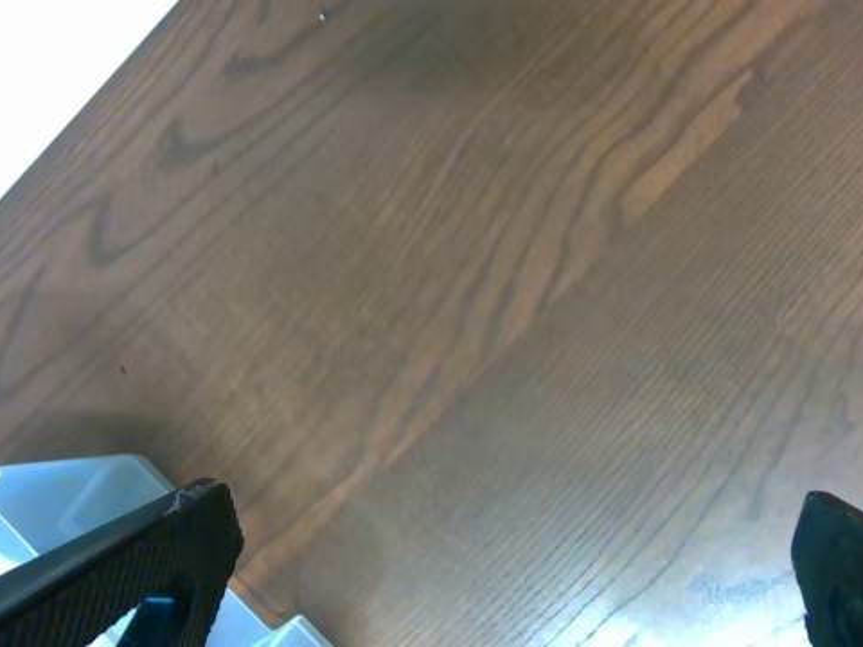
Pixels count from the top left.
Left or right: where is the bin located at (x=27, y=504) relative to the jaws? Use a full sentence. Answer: With the gripper as reference, the bin located at (x=27, y=504) sits to the left.
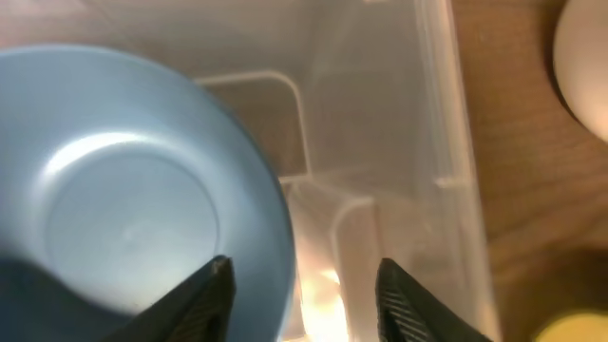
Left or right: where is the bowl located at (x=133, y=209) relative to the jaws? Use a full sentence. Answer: With the gripper as reference, the bowl located at (x=133, y=209) sits to the left.
